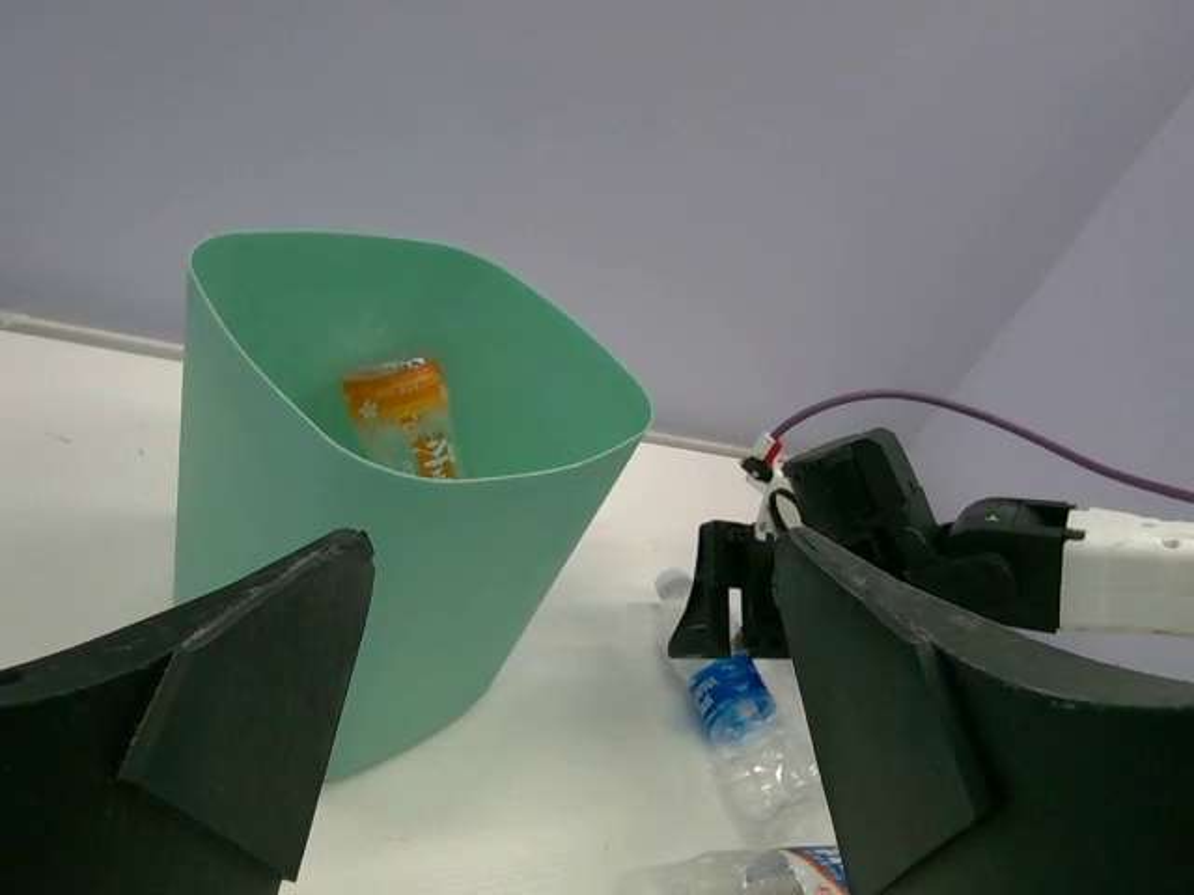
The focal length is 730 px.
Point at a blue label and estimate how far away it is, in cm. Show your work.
Position in the image: (732, 698)
Edges: (699, 713), (762, 680)
Size in the image = √((762 - 699)² + (713 - 680)²) = 71 px
Physical size ≈ 5.5 cm
Distance from the camera = focal length × physical size / size in the image = 730 × 5.5 / 71 = 56.5 cm
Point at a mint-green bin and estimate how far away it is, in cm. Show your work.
Position in the image: (288, 308)
Edges: (185, 382), (539, 600)
Size in the image = √((539 - 185)² + (600 - 382)²) = 416 px
Physical size ≈ 21.5 cm
Distance from the camera = focal length × physical size / size in the image = 730 × 21.5 / 416 = 37.7 cm
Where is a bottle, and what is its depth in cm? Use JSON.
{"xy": [765, 765], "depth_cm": 57.3}
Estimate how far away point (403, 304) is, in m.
0.466
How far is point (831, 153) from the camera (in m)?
0.760
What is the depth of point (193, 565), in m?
0.395
